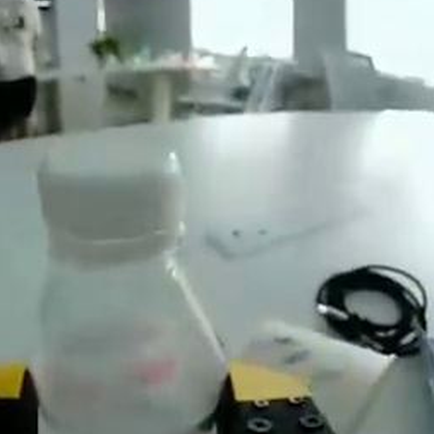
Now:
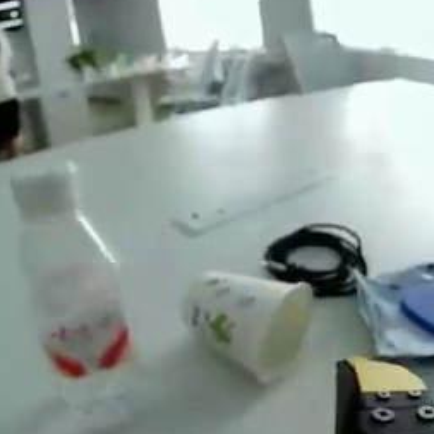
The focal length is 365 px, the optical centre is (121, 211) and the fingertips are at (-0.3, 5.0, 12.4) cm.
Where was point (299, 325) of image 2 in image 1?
[363, 393]
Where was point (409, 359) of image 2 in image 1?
out of view
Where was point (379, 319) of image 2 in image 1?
out of view
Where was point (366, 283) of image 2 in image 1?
[432, 345]
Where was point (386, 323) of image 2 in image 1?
out of view
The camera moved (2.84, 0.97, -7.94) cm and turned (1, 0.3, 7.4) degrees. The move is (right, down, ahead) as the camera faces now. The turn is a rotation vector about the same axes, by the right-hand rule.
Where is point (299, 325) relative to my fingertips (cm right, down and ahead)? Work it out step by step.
In image 1: (363, 393)
Lens distortion: too large to triangulate
Depth by eye: about 22.8 cm
Right of the camera: about 12.6 cm
Down from the camera: about 8.1 cm
Offset = (right, down, depth) - fingertips = (12.6, 8.1, 22.8) - (-0.3, 5.0, 12.4) = (12.9, 3.1, 10.4) cm
Between the fingers? no
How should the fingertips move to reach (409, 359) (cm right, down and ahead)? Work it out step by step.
In image 1: out of view, so can't triangulate
Depth by eye: about 19.3 cm
Right of the camera: about 21.6 cm
Down from the camera: about 11.1 cm
Offset = (right, down, depth) - fingertips = (21.6, 11.1, 19.3) - (-0.3, 5.0, 12.4) = (21.9, 6.1, 6.9) cm
Between the fingers? no
